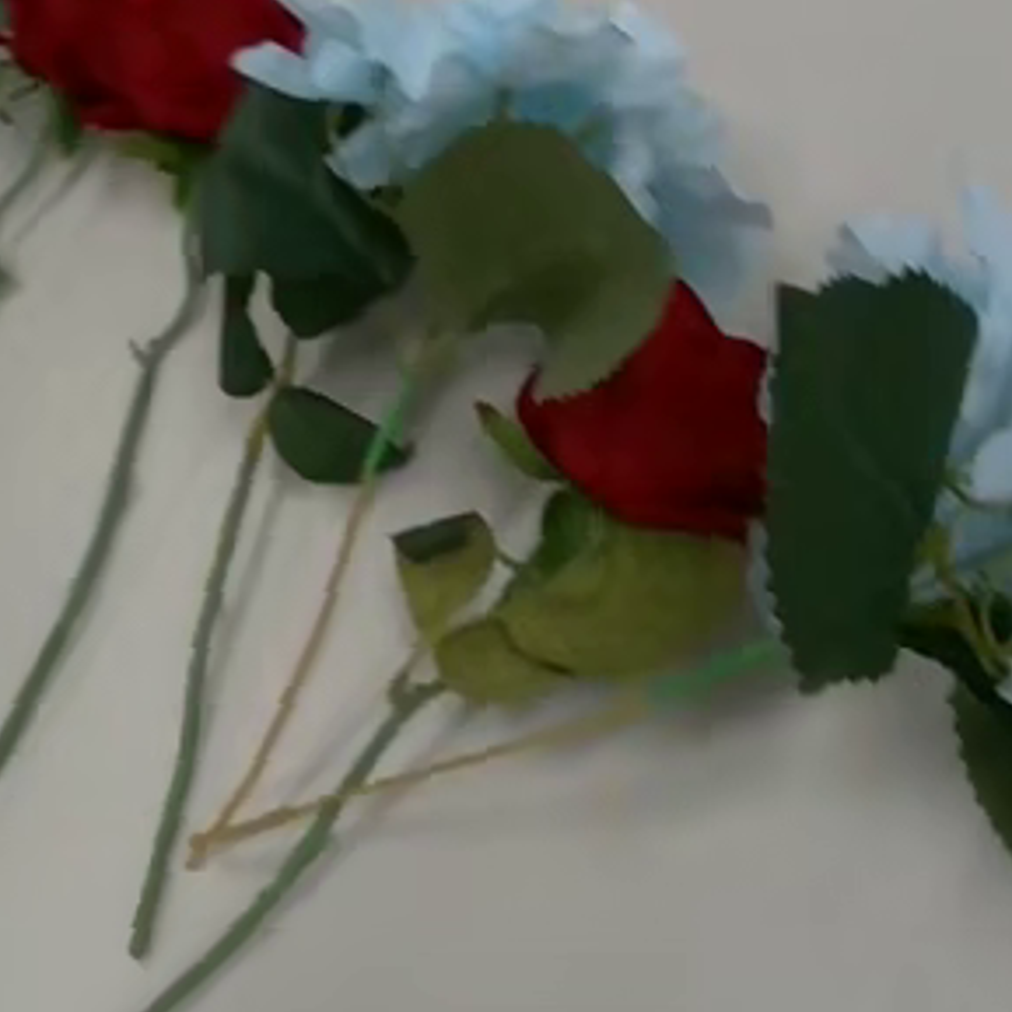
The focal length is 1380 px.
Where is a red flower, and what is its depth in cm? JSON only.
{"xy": [660, 411], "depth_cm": 36.9}
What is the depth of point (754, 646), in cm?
38.8
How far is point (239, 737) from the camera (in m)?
0.446
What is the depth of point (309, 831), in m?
0.422
